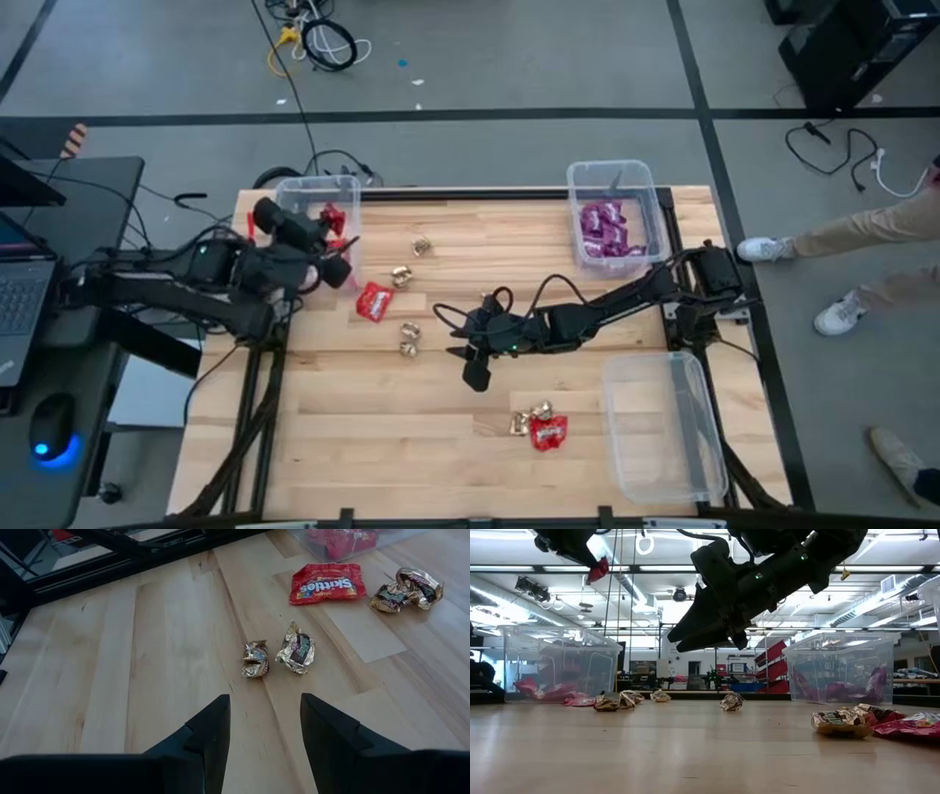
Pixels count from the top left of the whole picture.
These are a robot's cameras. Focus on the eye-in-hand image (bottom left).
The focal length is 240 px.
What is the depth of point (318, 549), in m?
0.340
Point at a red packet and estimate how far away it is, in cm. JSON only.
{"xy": [327, 582], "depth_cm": 27.7}
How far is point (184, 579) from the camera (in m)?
0.371
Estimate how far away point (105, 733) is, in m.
0.227
